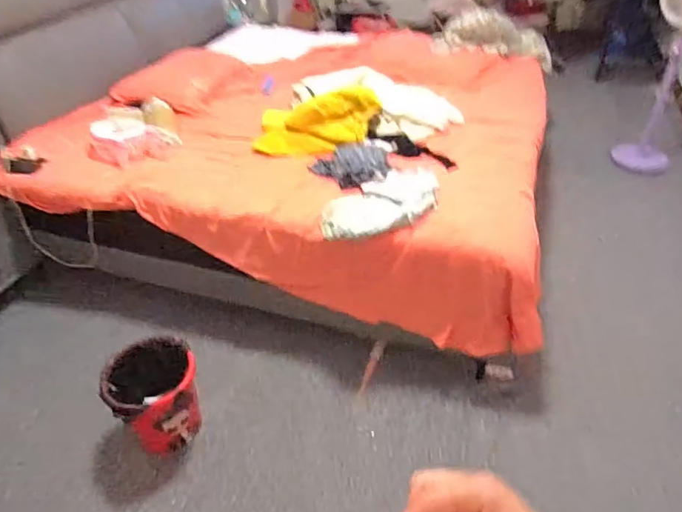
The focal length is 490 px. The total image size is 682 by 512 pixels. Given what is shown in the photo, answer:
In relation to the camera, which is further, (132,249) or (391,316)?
(132,249)

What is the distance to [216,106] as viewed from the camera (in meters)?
2.364

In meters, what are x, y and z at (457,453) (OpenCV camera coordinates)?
(0.357, 0.602, 1.495)

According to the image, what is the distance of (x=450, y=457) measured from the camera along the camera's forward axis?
1.492 meters

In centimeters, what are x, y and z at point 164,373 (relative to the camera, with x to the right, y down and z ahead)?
(-53.9, 35.6, 148.0)

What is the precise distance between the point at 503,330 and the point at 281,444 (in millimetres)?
768

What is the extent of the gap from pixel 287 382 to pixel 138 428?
0.489m

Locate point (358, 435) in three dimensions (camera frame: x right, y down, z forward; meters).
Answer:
(0.054, 0.564, 1.540)

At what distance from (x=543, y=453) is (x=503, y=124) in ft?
4.182

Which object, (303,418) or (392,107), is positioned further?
(392,107)

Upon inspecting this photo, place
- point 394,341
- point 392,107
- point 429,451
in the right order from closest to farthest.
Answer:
point 429,451 < point 394,341 < point 392,107

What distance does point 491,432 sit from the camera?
1.536 metres

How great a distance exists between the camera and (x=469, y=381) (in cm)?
164.5

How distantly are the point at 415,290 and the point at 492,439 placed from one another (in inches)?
20.35

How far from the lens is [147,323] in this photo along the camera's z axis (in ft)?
6.472

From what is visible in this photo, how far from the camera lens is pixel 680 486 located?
153.6 cm

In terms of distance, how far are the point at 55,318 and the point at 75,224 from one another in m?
0.374

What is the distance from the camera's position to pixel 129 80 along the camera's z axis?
2.395 metres

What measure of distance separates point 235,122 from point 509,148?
121.4cm

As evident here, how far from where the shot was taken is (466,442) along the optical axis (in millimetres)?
1525

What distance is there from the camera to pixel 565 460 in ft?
4.778

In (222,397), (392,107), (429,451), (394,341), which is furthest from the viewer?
(392,107)

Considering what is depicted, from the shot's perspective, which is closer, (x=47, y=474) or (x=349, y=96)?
(x=47, y=474)
